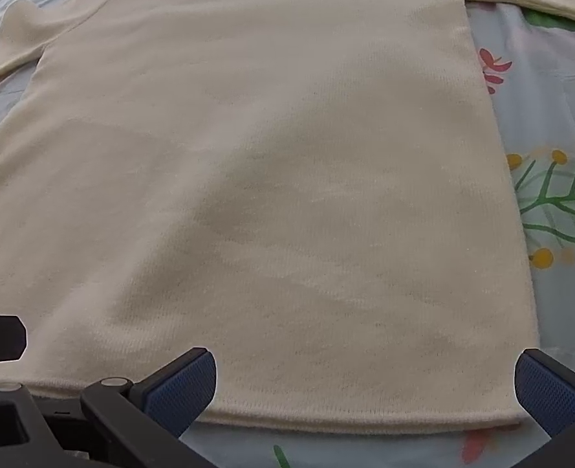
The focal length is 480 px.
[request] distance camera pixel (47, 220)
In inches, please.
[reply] Around 11.3 inches.
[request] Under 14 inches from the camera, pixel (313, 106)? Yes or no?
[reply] yes
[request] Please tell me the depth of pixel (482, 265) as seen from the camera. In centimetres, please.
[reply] The depth is 21.2 centimetres.
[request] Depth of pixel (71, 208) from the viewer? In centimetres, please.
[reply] Depth: 28.7 centimetres.
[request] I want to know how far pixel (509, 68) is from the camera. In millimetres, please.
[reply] It's 283 millimetres away.
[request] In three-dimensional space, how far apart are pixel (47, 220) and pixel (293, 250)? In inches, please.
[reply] I'd say 6.6 inches.
